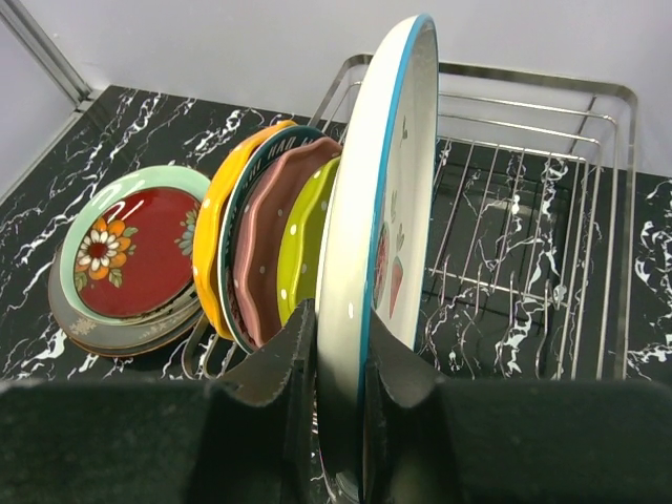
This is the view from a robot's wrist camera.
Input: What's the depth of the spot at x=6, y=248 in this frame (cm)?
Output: 54.9 centimetres
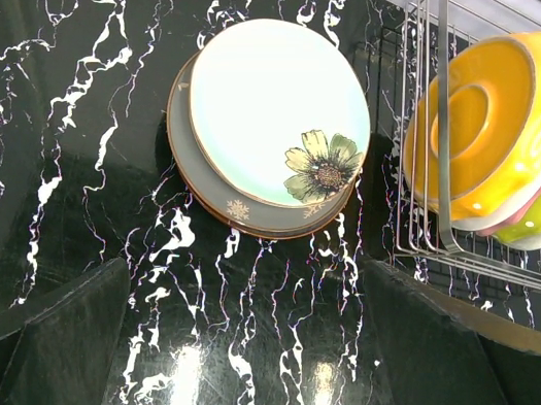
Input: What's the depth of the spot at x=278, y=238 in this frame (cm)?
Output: 39.8 centimetres
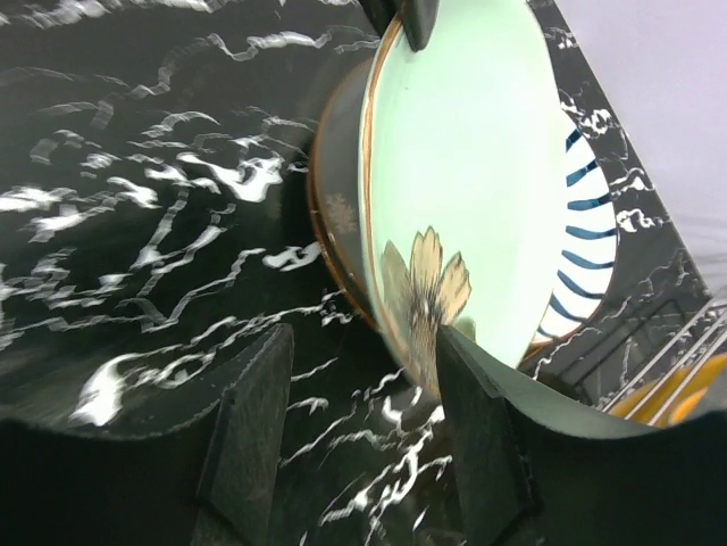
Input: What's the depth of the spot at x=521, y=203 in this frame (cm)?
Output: 24.8 centimetres
